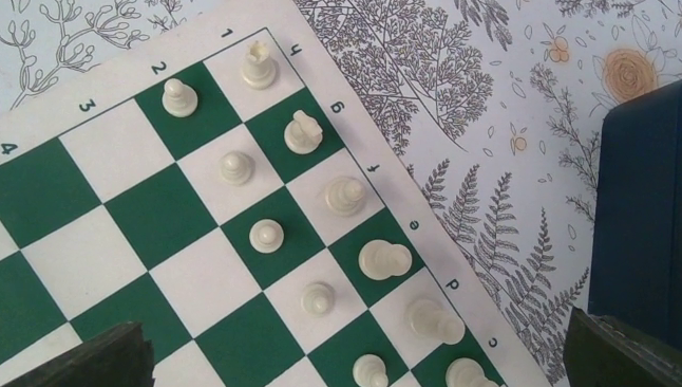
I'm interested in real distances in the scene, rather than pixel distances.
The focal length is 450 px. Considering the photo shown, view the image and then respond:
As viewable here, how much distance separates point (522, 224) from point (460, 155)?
0.05m

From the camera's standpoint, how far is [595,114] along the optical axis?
267mm

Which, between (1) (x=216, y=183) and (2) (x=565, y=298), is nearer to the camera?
(1) (x=216, y=183)

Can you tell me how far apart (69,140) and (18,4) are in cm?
7.0

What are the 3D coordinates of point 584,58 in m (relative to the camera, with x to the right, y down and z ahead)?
(0.150, -0.083, 0.271)

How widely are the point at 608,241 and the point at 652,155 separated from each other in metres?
0.05

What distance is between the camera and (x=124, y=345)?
3.49 inches

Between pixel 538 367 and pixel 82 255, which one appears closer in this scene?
pixel 82 255

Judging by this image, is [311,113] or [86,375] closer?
[86,375]

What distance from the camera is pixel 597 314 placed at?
0.24 m

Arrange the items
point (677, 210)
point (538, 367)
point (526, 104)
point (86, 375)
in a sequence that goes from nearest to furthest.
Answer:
point (86, 375) → point (677, 210) → point (538, 367) → point (526, 104)

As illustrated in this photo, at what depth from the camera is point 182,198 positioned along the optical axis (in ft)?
0.71

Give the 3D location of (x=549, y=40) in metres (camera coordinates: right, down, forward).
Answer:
(0.127, -0.093, 0.268)

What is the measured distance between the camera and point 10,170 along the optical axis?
0.671 ft

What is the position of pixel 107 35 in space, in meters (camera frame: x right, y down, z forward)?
(-0.113, -0.076, 0.221)

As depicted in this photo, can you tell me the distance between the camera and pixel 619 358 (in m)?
0.08

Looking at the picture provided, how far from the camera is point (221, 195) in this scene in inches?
8.65

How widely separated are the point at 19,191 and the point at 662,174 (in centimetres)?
30.0

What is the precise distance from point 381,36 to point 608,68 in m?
0.15

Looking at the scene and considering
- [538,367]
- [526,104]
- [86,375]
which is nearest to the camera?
[86,375]

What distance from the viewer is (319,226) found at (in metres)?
0.23

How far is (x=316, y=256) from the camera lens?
22.4cm

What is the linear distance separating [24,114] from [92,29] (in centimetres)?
5.1
